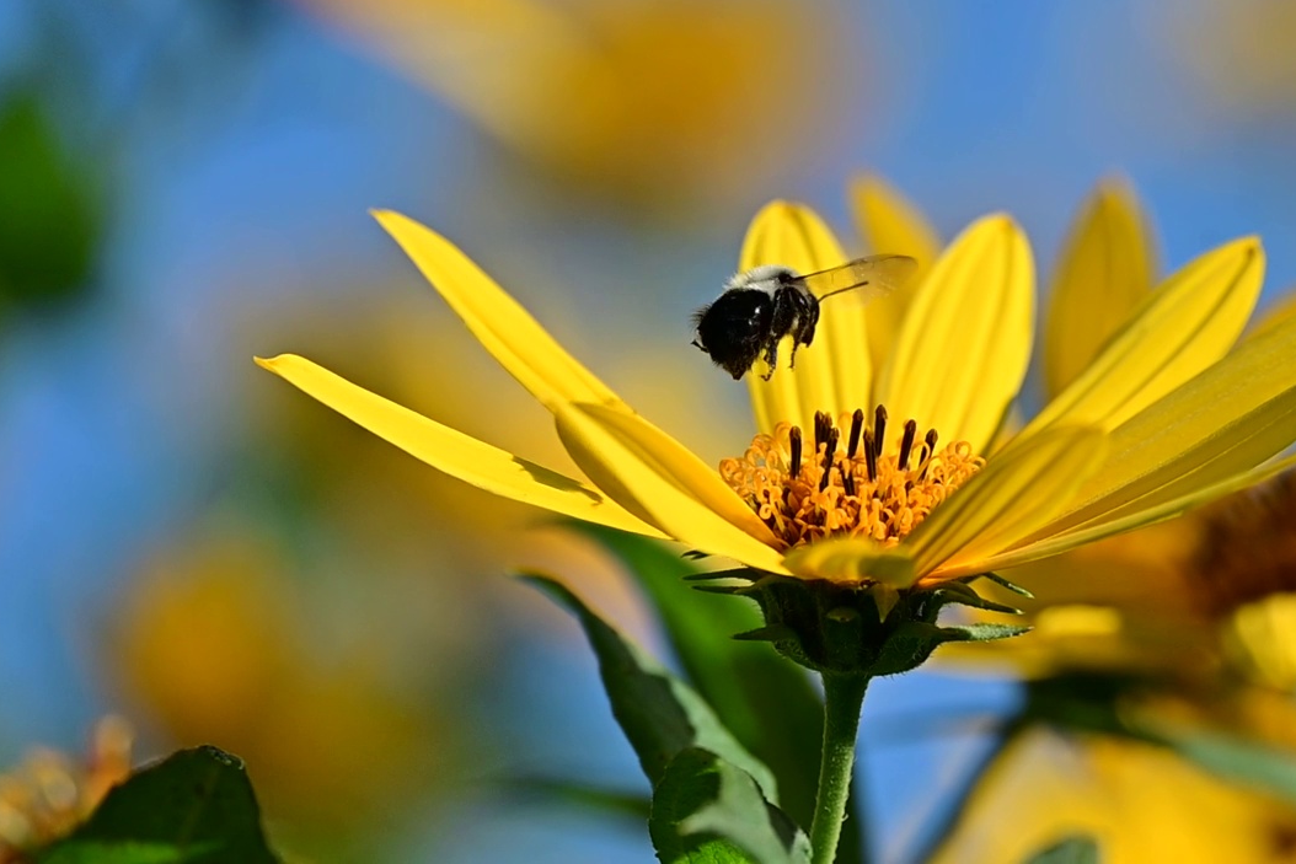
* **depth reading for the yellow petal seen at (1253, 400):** 14.7 centimeters
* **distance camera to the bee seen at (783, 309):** 18.0 centimeters
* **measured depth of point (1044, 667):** 18.5 centimeters
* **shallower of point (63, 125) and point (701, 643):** point (701, 643)
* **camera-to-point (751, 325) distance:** 18.0 centimeters
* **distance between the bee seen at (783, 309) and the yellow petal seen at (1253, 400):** 4.2 centimeters
